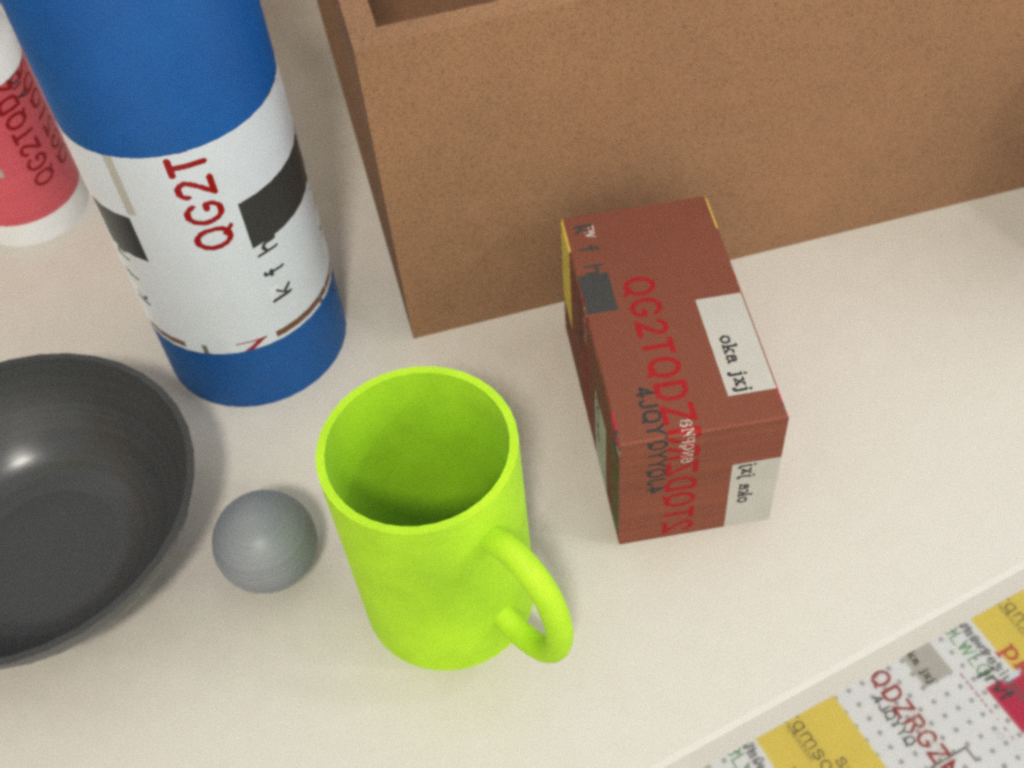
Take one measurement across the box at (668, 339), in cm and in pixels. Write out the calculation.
True size: about 14.2 cm
Edge pixels: (636, 207), (715, 527)
Size in the image = sqrt((715 - 636)^2 + (527 - 207)^2) = 330 px
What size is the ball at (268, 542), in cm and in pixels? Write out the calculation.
True size: about 4.1 cm
Edge pixels: (212, 542), (316, 542)
Size in the image = 316 - 212 = 104 px
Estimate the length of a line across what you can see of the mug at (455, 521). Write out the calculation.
True size: about 6.6 cm
Edge pixels: (345, 553), (525, 502)
Size in the image = sqrt((525 - 345)^2 + (553 - 502)^2) = 187 px
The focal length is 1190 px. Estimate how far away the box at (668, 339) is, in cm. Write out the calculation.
Distance = focal length * true size / size in the image = 1190 * 14.2 / 330 = 51.2 cm
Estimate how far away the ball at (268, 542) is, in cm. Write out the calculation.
Distance = focal length * true size / size in the image = 1190 * 4.1 / 104 = 46.9 cm
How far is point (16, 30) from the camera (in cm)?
41.7
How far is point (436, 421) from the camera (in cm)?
45.7
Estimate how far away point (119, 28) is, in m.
0.399
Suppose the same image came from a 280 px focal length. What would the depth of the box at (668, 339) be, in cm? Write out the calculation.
Distance = focal length * true size / size in the image = 280 * 14.2 / 330 = 12.0 cm
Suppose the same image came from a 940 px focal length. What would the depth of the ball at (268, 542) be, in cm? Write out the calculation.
Distance = focal length * true size / size in the image = 940 * 4.1 / 104 = 37.1 cm
